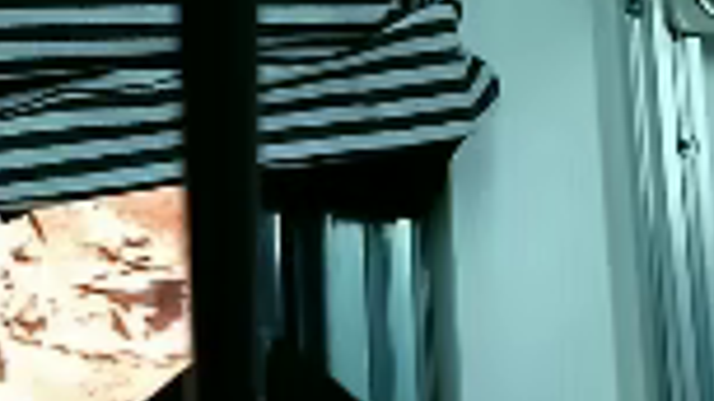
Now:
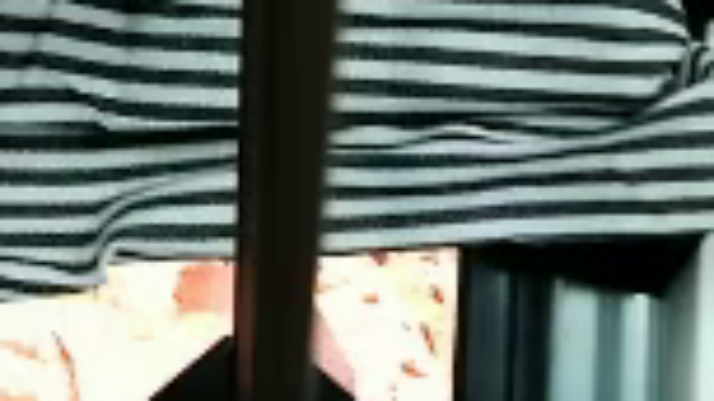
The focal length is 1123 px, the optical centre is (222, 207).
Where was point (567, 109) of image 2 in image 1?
[304, 39]
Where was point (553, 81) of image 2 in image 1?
[290, 14]
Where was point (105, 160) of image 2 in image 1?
out of view
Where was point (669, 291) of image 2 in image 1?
[425, 211]
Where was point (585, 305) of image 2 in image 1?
[351, 231]
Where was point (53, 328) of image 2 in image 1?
out of view
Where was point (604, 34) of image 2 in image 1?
out of view
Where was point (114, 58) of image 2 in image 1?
out of view
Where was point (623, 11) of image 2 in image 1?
out of view
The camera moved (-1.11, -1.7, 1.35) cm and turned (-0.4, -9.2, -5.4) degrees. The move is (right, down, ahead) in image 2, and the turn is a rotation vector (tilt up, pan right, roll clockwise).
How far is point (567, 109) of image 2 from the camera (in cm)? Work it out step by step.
In image 1: (304, 39)
Lens distortion: small
Without the rotation = (304, 39) rotated by (0.4, 9.2, 5.4) degrees = (505, 44)
Parallax in y = 44 − 109 = -65 px
Pixels from centre = 44 − 207 = -163 px
Depth = (focal length × move down − pixels from centre × move ahead) ÷ parallax = (1123 × (-1.7) − (-163) × 1.35) ÷ (-65) = (-1909.1 − (-220.05)) ÷ (-65) = -1689.05 ÷ (-65) = 26.0 cm
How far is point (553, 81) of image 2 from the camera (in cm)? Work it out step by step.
In image 1: (290, 14)
Lens distortion: small
Without the rotation = (290, 14) rotated by (0.4, 9.2, 5.4) degrees = (493, 17)
Parallax in y = 17 − 81 = -64 px
Pixels from centre = 17 − 207 = -190 px
Depth = (focal length × move down − pixels from centre × move ahead) ÷ parallax = (1123 × (-1.7) − (-190) × 1.35) ÷ (-64) = (-1909.1 − (-256.5)) ÷ (-64) = -1652.6 ÷ (-64) = 25.8 cm
